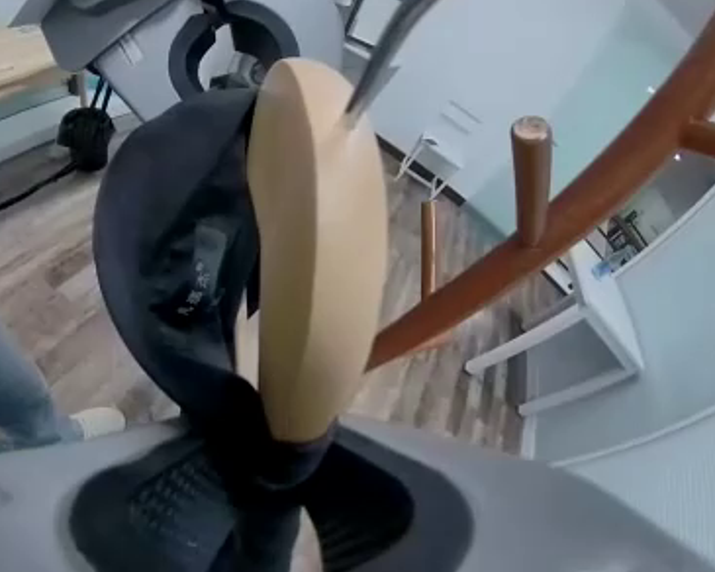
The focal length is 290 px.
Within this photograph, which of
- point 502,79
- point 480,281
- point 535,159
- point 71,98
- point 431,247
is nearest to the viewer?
point 535,159

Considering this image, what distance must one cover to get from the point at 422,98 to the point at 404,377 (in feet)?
7.710

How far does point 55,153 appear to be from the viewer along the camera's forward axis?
961 millimetres

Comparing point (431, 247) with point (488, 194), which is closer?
point (431, 247)

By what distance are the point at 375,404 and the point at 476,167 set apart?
2.381 metres

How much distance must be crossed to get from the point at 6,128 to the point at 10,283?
3.584ft

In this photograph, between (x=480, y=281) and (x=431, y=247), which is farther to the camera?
(x=431, y=247)

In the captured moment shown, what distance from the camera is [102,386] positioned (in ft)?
2.417

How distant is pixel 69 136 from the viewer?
0.863 m

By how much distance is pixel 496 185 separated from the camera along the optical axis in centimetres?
276.6

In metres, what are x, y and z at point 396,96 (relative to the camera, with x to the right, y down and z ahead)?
(0.442, -1.722, 2.510)

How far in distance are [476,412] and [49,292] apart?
2.159m

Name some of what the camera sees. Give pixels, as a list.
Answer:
- rack (676,85)
- hanger (314,241)

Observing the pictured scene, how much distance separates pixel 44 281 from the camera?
73.1 centimetres

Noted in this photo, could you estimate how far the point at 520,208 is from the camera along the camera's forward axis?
0.598 ft

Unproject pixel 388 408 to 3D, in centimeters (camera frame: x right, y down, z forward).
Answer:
(16.0, 56.4, 136.8)

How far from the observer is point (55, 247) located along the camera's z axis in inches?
31.87

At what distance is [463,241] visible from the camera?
267.3 cm
